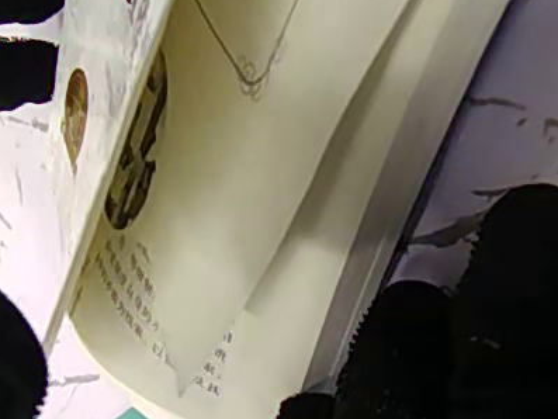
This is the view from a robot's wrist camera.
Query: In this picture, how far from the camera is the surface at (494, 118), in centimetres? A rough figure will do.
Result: 12 centimetres
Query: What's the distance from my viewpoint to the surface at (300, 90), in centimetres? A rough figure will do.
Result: 13 centimetres
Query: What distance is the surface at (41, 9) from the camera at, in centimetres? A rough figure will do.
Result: 23 centimetres
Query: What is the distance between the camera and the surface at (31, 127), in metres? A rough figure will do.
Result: 0.29 metres
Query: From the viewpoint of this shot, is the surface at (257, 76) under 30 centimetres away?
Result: yes
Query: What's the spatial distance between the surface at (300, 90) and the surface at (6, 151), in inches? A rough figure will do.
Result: 8 inches
